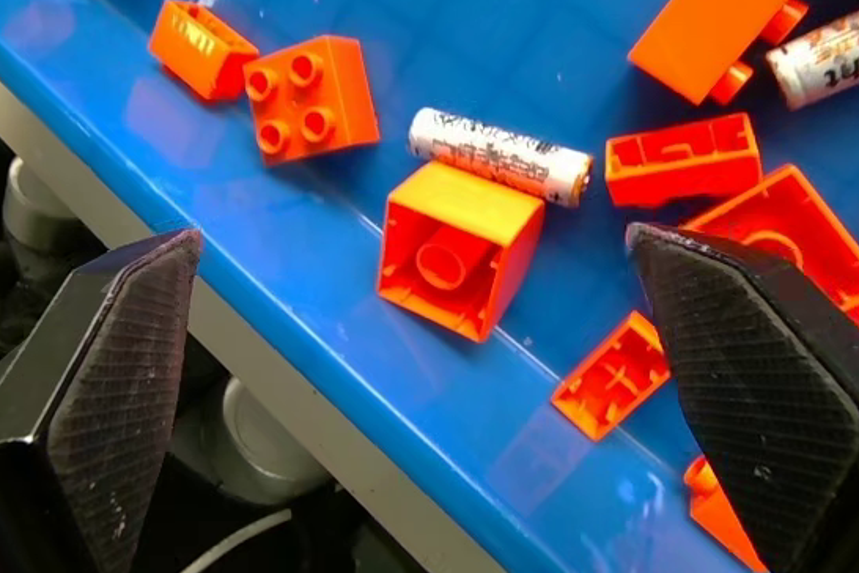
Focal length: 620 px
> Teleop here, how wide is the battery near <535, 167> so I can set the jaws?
Approximately 0.013m.
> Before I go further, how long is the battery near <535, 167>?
Approximately 0.049m.
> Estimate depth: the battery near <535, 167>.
Approximately 0.156m.
